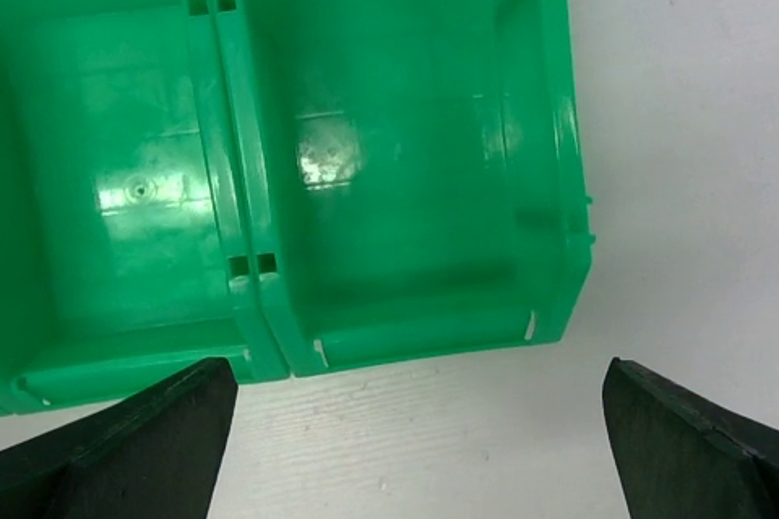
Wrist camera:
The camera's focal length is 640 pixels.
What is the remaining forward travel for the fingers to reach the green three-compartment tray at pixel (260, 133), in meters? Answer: 0.099
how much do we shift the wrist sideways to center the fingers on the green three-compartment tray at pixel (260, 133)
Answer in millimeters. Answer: left 53
